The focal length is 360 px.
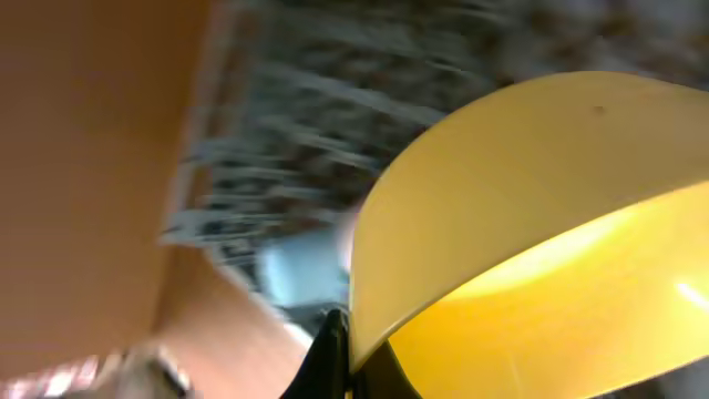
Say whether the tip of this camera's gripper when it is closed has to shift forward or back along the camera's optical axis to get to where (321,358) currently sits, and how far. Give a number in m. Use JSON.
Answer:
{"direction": "back", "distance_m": 0.029}

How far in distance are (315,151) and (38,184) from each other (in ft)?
1.20

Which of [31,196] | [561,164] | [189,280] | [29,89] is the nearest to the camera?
[561,164]

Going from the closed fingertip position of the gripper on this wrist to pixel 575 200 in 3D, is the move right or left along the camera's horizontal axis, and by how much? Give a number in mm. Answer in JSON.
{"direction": "right", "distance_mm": 37}

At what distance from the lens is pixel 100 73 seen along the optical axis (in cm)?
46.5

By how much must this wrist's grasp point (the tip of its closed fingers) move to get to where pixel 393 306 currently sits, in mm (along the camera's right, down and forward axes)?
(8, -13, -27)

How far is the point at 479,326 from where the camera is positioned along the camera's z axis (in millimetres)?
147

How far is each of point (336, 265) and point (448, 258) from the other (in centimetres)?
26.5

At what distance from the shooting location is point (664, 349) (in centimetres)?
12.7

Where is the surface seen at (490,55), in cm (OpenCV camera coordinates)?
(11.4, -12.2, 30.4)

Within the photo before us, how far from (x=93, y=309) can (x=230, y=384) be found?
256mm

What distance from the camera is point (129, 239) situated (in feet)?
1.88

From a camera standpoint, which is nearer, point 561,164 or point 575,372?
point 561,164

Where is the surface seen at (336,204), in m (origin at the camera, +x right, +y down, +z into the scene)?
(-0.021, 0.005, 0.386)

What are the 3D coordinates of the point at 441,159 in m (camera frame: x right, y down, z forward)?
(0.020, -0.009, 0.082)

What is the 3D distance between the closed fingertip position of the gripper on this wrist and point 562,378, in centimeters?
9.8

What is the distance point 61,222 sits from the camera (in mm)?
489

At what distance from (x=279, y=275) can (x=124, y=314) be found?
46.3 centimetres

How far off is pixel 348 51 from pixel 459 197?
1.118ft

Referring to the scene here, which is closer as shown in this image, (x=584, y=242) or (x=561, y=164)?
(x=561, y=164)

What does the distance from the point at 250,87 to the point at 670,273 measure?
1.428ft

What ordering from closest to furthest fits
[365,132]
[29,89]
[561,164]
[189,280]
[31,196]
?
1. [561,164]
2. [365,132]
3. [29,89]
4. [31,196]
5. [189,280]

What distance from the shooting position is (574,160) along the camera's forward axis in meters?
0.06

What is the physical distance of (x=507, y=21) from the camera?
0.971 ft

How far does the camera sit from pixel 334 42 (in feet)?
1.26

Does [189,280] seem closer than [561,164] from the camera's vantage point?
No

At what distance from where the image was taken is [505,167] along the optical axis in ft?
0.23
